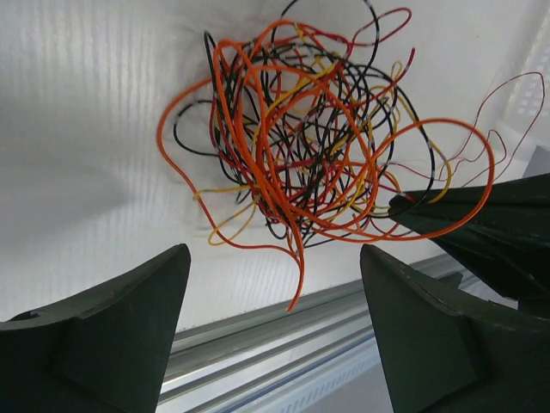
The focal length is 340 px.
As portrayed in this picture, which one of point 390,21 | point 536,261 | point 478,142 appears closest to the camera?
point 536,261

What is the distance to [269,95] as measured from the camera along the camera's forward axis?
0.190m

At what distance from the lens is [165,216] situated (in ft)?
0.594

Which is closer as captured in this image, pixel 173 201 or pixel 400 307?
pixel 400 307

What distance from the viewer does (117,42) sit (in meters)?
0.136

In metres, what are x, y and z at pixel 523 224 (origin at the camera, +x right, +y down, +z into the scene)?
(0.103, 0.005, 0.139)

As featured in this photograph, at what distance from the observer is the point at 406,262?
17.21 inches

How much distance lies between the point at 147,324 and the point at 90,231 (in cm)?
7.8

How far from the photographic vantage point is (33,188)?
0.137 meters

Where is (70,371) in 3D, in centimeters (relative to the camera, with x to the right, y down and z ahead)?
(-4.1, 3.1, 6.6)

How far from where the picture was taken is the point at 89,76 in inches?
5.29

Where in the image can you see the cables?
[302,138]

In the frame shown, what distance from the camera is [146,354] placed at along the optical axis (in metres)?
0.102

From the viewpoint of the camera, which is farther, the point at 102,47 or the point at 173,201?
the point at 173,201

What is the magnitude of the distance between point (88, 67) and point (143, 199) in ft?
0.207

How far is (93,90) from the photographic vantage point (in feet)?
0.449

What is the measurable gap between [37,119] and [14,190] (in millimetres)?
30

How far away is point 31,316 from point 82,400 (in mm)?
21
